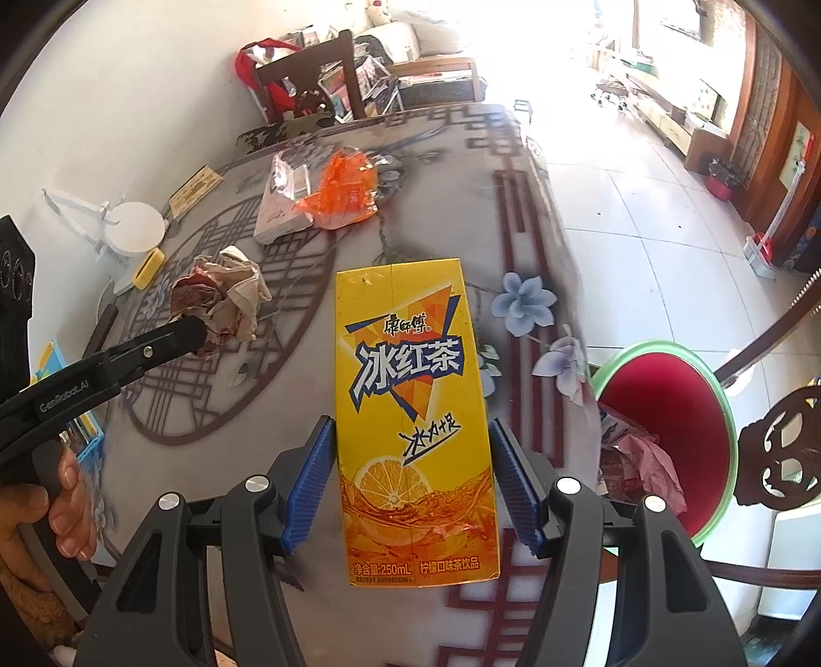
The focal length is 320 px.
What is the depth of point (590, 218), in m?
1.243
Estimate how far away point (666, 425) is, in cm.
35.4
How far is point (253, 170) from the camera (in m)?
0.545
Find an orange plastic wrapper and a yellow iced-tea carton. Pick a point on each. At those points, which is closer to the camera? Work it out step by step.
Orange plastic wrapper: at (343, 200), depth ≈ 34.4 cm
Yellow iced-tea carton: at (411, 427), depth ≈ 10.9 cm
Comparison: 10.9 < 34.4
Answer: yellow iced-tea carton
